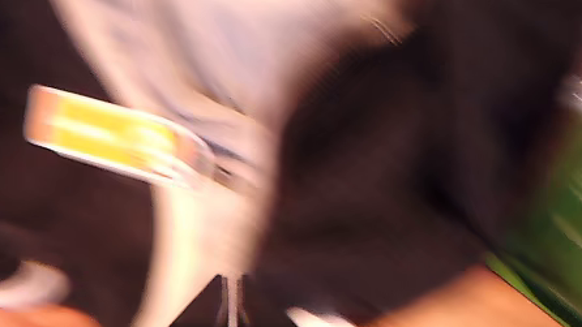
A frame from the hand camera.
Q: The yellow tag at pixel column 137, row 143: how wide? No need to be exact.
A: 0.04 m.
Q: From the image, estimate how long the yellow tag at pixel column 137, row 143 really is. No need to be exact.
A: 0.11 m.
